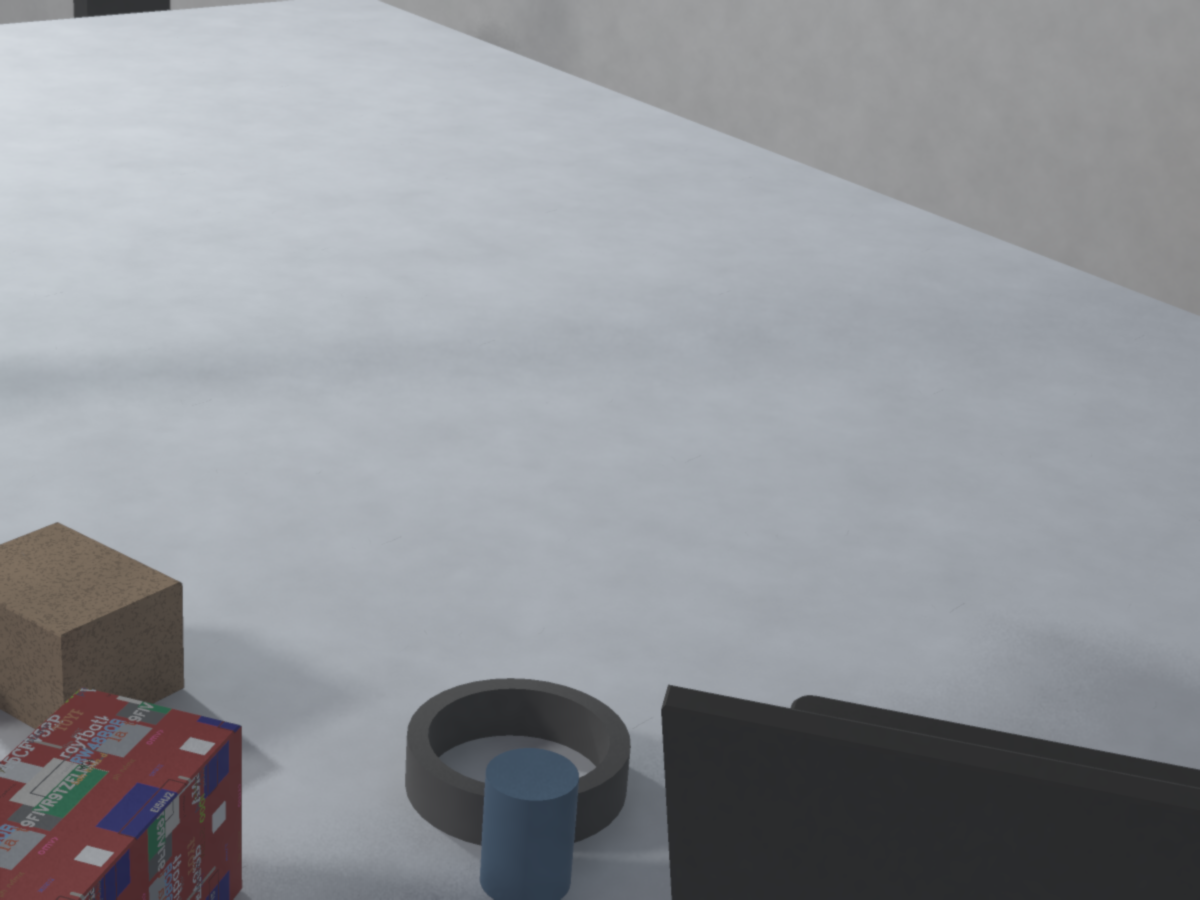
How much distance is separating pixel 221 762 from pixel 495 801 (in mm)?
104

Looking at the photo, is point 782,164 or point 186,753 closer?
point 186,753

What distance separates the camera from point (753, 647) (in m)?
0.97

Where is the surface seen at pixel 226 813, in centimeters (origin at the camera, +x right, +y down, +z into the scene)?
(-13.8, 13.4, 74.1)

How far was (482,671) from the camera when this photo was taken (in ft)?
3.06

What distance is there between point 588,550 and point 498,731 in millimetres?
188

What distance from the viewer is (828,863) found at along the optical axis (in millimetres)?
569

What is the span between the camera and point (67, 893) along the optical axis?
64.2cm

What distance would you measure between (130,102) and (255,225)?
35.5cm

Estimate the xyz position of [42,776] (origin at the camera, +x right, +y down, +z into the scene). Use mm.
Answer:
(-194, 114, 700)

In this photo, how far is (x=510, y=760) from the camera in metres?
0.78

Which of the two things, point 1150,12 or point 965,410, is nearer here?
point 965,410

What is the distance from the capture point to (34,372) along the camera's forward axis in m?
1.21

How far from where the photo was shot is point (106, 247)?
142.6cm

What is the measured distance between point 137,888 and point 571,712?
24.2cm

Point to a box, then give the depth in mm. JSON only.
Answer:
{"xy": [83, 624], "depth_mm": 836}

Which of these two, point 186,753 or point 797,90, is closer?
point 186,753

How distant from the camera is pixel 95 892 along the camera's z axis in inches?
25.56
